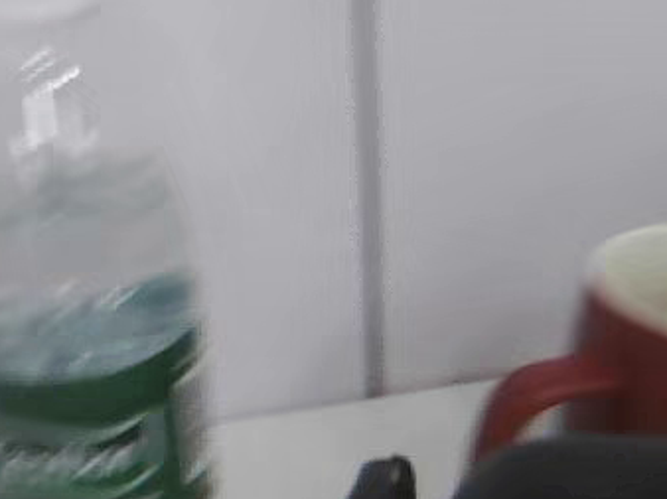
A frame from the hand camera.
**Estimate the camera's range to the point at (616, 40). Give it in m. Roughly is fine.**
Approximately 0.33m.

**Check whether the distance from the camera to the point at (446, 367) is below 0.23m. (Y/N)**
N.

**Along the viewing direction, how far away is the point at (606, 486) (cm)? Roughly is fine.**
Approximately 7cm.

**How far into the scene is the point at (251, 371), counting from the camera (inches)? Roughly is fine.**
Approximately 14in.

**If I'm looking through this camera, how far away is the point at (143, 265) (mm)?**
Approximately 234mm.

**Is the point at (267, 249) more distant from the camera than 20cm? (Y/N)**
Y.

